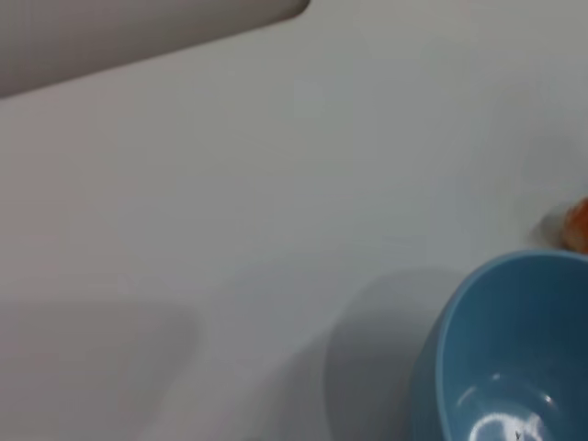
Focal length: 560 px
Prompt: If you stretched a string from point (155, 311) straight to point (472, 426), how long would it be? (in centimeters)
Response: 15.2 centimeters.

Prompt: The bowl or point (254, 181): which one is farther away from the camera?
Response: Point (254, 181).

